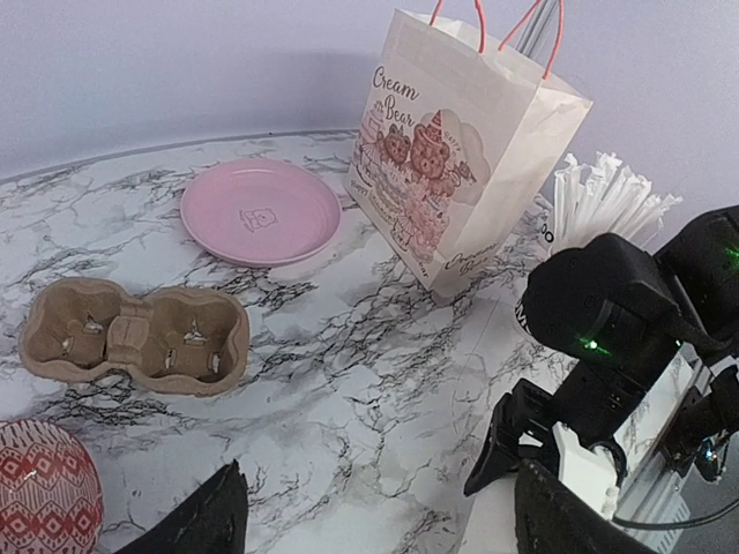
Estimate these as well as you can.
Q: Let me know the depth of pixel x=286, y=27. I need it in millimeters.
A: 500 mm
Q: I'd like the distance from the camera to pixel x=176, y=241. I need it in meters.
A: 0.408 m
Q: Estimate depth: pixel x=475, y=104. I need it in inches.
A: 12.9 in
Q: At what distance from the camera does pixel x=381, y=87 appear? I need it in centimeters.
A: 42.3 cm
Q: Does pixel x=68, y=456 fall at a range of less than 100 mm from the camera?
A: no
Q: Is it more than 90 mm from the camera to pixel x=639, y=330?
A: yes
